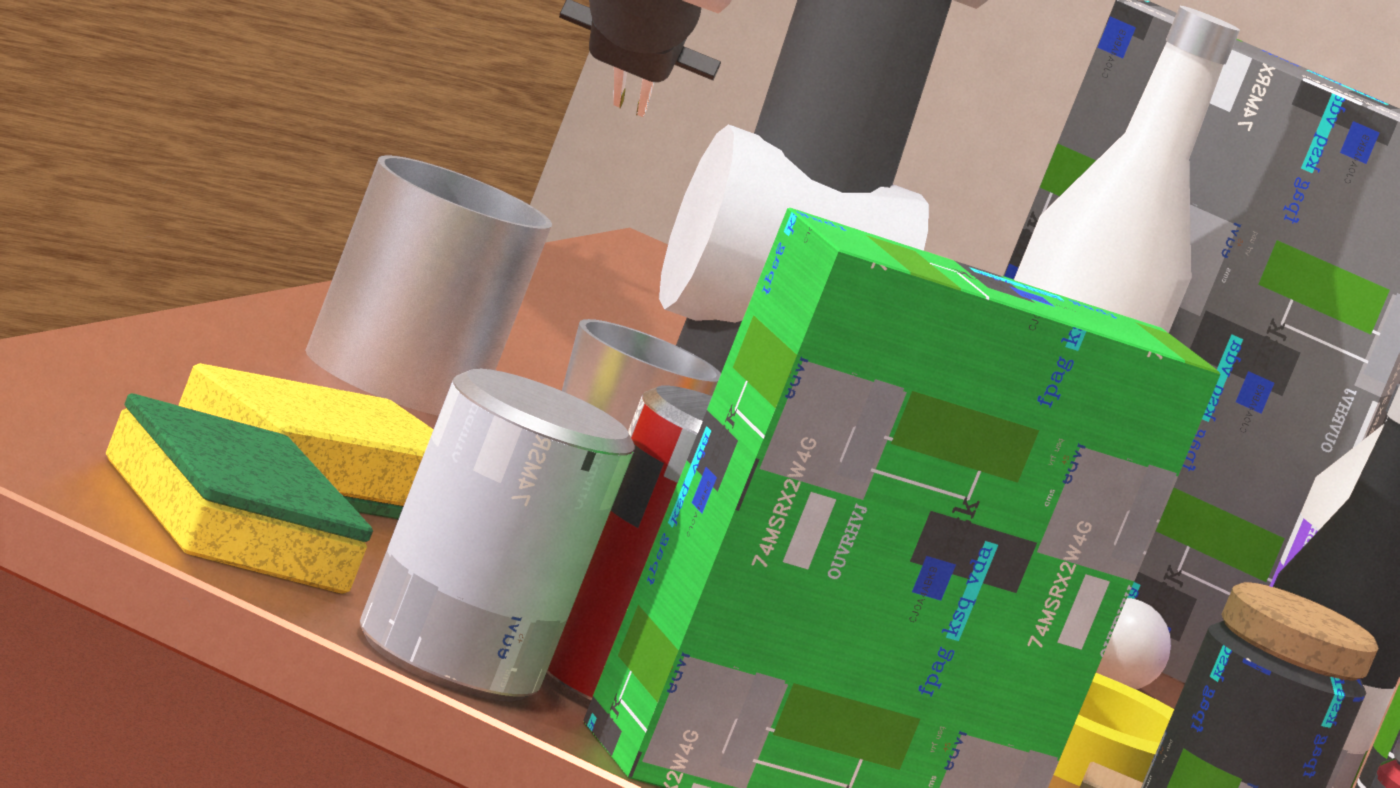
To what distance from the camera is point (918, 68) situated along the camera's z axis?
240.3 centimetres

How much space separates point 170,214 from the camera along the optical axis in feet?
18.57

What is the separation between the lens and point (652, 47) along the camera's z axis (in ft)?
9.14

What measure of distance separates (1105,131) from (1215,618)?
0.779ft

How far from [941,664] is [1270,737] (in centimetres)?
12.8

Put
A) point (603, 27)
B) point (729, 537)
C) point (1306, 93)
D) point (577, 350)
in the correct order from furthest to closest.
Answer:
1. point (603, 27)
2. point (1306, 93)
3. point (577, 350)
4. point (729, 537)

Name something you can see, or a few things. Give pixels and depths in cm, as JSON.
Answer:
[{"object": "jar", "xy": [1266, 696], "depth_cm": 196.4}, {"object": "can", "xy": [496, 535], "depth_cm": 195.2}]

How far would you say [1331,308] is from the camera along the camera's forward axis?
2.44m

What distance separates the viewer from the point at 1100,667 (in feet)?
7.83

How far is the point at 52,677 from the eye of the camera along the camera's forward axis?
15.279 ft

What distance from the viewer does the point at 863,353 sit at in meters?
1.92

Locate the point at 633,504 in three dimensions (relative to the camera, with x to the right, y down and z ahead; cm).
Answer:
(-2.6, 4.3, 200.6)

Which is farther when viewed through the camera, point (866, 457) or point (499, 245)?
point (499, 245)

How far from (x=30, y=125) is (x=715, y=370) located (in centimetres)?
326.1

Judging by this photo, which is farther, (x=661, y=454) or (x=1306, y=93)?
(x=1306, y=93)

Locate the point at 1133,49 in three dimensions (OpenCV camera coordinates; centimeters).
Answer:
(20.6, -16.4, 246.5)

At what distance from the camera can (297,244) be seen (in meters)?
5.81

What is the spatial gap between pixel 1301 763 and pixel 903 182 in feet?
12.19
